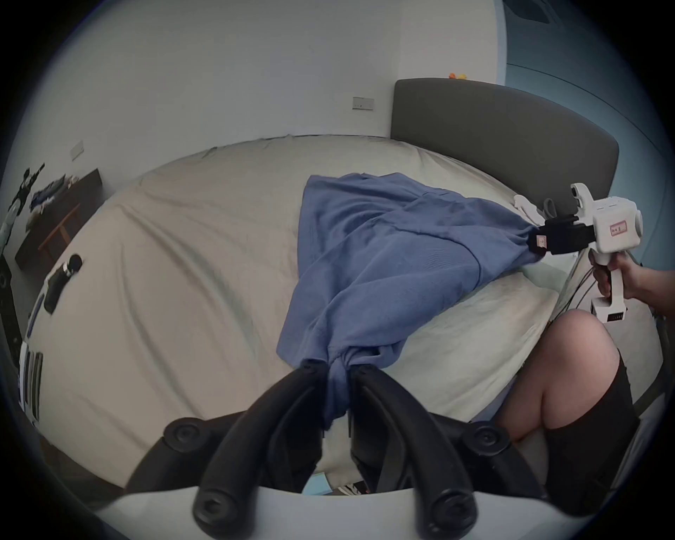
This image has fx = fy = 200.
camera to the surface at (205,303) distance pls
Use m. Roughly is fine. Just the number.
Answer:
0.18
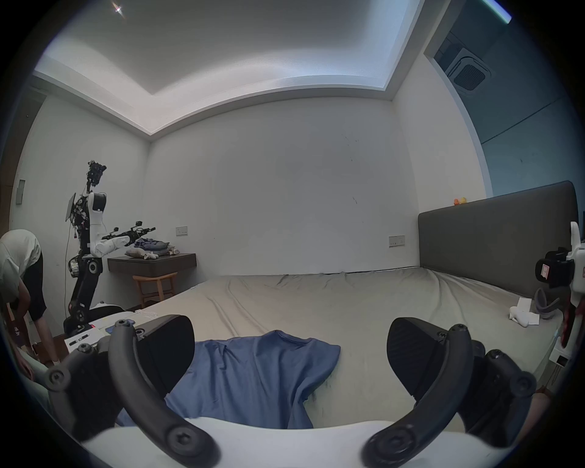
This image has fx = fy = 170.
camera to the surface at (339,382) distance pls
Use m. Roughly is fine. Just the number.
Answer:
0.31
